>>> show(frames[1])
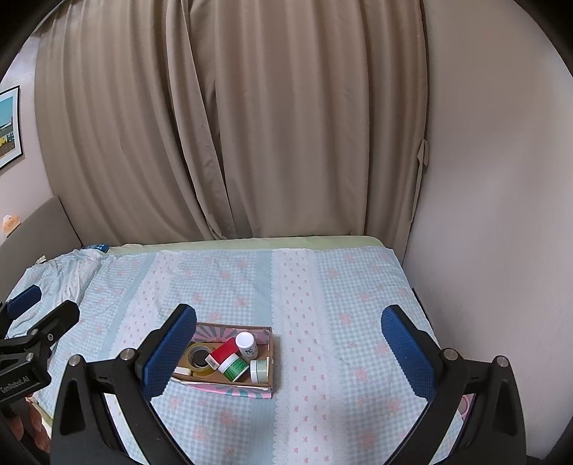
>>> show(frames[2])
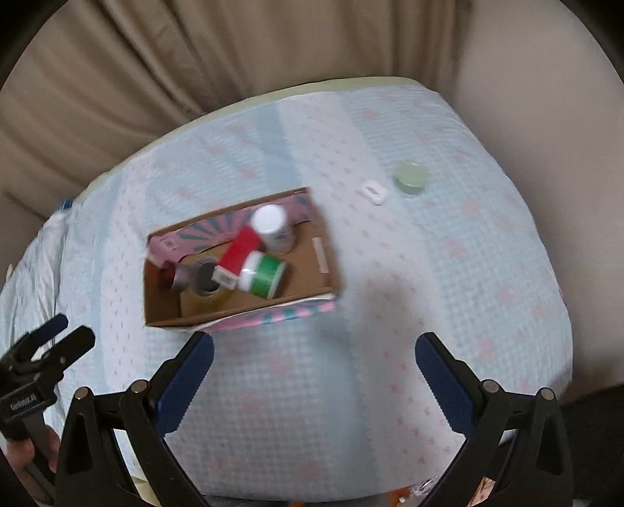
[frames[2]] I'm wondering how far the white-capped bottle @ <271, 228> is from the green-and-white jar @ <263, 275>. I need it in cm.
7.1

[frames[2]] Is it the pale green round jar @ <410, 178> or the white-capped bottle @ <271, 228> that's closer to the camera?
white-capped bottle

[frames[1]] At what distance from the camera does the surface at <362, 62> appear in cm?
56.8

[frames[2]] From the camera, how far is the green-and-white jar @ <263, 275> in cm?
35.0

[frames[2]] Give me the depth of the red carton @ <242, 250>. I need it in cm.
36.6

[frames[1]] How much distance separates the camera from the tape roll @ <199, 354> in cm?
52.3

